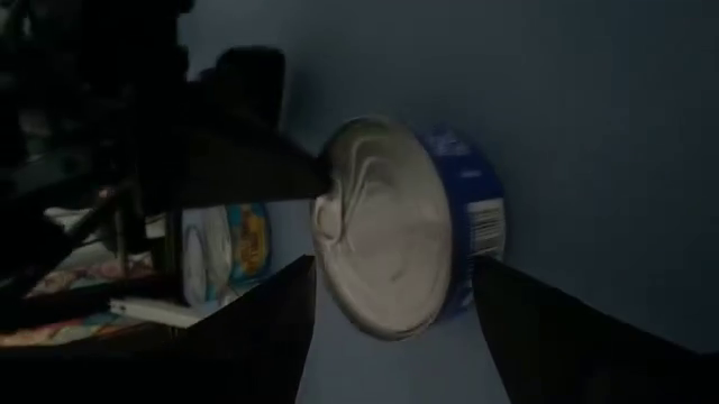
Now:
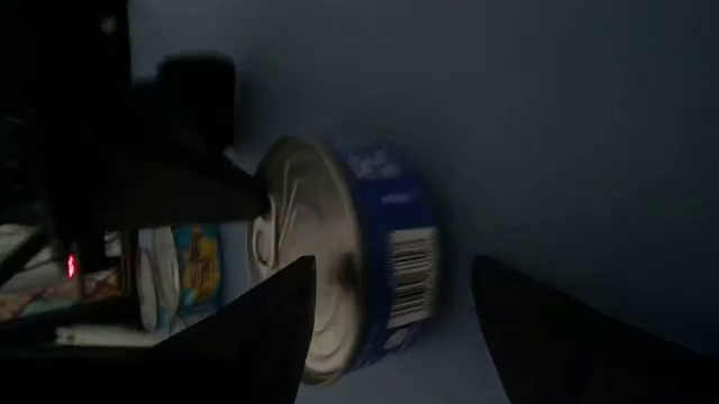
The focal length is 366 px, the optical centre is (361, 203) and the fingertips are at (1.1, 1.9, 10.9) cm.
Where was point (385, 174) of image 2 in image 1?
[458, 152]
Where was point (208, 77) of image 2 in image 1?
[261, 65]
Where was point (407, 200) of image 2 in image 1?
[478, 174]
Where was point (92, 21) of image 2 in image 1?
[166, 25]
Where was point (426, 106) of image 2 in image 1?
[477, 90]
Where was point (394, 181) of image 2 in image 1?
[466, 158]
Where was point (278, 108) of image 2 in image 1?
[328, 93]
